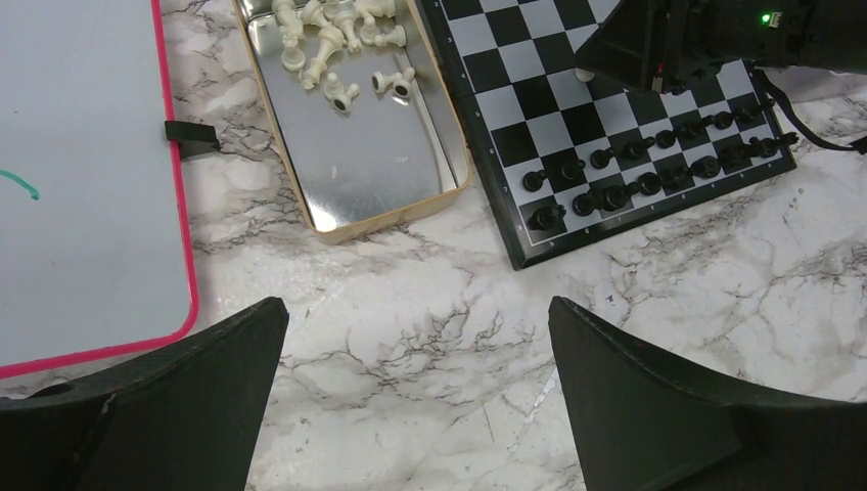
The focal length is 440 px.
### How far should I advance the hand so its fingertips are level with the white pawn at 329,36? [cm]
The white pawn at 329,36: 26.1 cm.

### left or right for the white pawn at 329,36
I'm going with left.

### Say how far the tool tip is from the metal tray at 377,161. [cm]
About 21.8 cm straight-line.

